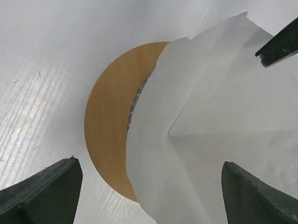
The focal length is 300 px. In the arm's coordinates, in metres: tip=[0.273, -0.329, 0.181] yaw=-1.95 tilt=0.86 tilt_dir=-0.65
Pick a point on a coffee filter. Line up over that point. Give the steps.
Coffee filter: at (233, 144)
Going straight down, the gripper lands at: (150, 164)
Error right in the image: about 0.035 m
Error up in the image: about 0.011 m
Image right, in the arm's axes = (cos(yaw), sin(yaw)) = (cos(-1.95), sin(-1.95)) = (-0.370, -0.929)
Image up, in the arm's axes = (-sin(yaw), cos(yaw)) = (0.929, -0.370)
Move = error right * image right + error up * image up = 0.035 * (-0.370, -0.929) + 0.011 * (0.929, -0.370) = (-0.003, -0.037) m
Goal = tip + move = (0.273, -0.329) + (-0.003, -0.037) = (0.270, -0.366) m
Distance to move = sqrt((-0.003)^2 + (-0.037)^2) = 0.037 m
Lined up before moving (within 0.02 m)? 0.037 >= 0.02, so no
